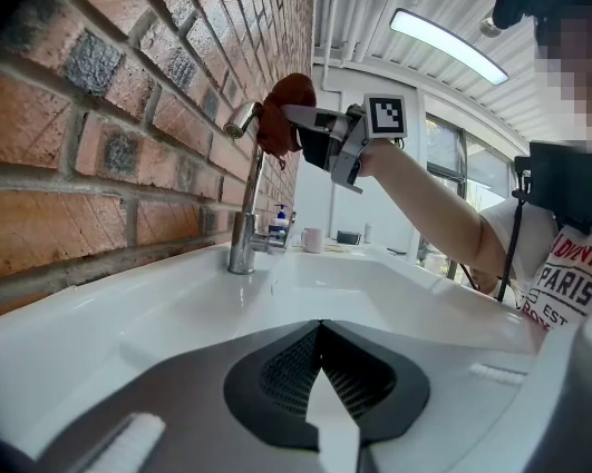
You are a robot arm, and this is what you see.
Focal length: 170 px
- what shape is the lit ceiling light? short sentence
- It's a long, narrow strip with rounded ends.
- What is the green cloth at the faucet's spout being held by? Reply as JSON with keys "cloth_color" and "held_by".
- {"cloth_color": "reddish-brown, not green", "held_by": "a hand-held gripper"}
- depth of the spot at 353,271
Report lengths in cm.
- Approx. 54.7 centimetres
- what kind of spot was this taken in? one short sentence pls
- It's at a white sink next to a brick wall.
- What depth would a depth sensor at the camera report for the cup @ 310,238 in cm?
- Approx. 60.7 centimetres
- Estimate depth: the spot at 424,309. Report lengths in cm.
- Approx. 28.5 centimetres
